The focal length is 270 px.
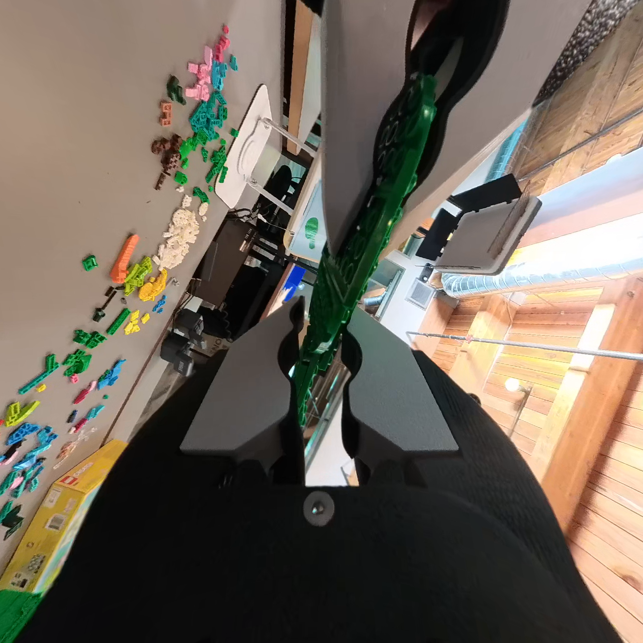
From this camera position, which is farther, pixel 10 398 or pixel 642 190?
pixel 642 190

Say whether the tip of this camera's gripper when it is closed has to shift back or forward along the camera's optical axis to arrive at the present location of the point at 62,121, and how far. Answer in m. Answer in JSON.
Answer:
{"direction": "forward", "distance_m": 0.068}

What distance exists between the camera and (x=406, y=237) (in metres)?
0.096

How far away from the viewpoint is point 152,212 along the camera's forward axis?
389 mm

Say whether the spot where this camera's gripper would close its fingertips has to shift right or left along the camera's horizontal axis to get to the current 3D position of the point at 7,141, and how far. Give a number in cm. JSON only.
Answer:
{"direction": "left", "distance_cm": 22.6}

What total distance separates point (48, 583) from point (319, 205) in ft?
3.172

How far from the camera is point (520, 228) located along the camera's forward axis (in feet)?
2.155

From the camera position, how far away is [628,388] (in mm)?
1990

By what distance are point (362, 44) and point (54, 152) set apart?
29.5 cm

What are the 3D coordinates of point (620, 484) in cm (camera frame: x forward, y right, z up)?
(180.2, 199.8, -108.8)

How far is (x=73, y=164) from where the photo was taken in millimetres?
248

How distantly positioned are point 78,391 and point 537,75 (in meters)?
0.607

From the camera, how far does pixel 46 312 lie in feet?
0.986

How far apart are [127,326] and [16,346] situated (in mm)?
189

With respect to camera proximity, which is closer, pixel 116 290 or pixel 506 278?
pixel 116 290

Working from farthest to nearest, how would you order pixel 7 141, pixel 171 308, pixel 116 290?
1. pixel 171 308
2. pixel 116 290
3. pixel 7 141

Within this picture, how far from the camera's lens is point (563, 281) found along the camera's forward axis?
81.24 inches

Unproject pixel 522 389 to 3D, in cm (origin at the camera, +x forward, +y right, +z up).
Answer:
(260.5, 194.2, -66.1)

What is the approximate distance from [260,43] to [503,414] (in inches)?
133.37

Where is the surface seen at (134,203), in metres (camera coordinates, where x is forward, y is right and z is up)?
(0.348, -0.241, 0.152)

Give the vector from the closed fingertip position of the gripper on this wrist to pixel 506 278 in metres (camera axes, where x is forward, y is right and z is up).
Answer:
(2.346, 1.718, 0.382)

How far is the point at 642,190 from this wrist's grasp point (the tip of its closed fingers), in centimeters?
273.8

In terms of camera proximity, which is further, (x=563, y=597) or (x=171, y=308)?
(x=171, y=308)

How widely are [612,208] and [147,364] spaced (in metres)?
2.986

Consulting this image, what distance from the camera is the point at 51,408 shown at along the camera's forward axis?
1.278 feet

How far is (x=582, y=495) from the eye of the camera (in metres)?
1.952

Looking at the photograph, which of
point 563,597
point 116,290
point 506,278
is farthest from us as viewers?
point 506,278
